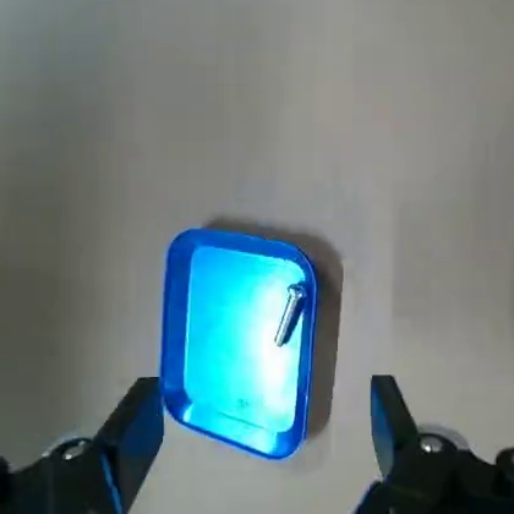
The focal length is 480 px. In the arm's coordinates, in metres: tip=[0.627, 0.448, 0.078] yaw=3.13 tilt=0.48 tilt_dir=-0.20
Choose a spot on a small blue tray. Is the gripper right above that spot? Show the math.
Small blue tray: at (223, 343)
Going straight down, the gripper lands at: (352, 332)
Error right in the picture ≈ -0.069 m
Error up in the picture ≈ -0.013 m
Picture right, in the arm's axes = (cos(yaw), sin(yaw)) = (cos(3.13), sin(3.13)) = (-1.000, 0.012)
Picture up, in the arm's axes = (-sin(yaw), cos(yaw)) = (-0.012, -1.000)
Move = error right × picture right + error up × picture up = -0.069 × (-1.000, 0.012) + (-0.013) × (-0.012, -1.000) = (0.069, 0.012) m
New position = tip + move = (0.627, 0.448) + (0.069, 0.012) = (0.696, 0.460) m
Distance to move = √(0.069² + 0.012²) = 0.070 m
Lined up (within 0.02 m)? 0.070 ≥ 0.02, so no
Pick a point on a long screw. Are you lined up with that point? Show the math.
Long screw: at (290, 315)
Going straight down, the gripper lands at: (352, 332)
Error right in the picture ≈ -0.027 m
Error up in the picture ≈ 0.008 m
Picture right, in the arm's axes = (cos(yaw), sin(yaw)) = (cos(3.13), sin(3.13)) = (-1.000, 0.012)
Picture up, in the arm's axes = (-sin(yaw), cos(yaw)) = (-0.012, -1.000)
Move = error right × picture right + error up × picture up = -0.027 × (-1.000, 0.012) + 0.008 × (-0.012, -1.000) = (0.027, -0.008) m
New position = tip + move = (0.627, 0.448) + (0.027, -0.008) = (0.654, 0.440) m
Distance to move = √(0.027² + (-0.008)²) = 0.028 m
Lined up (within 0.02 m)? 0.028 ≥ 0.02, so no
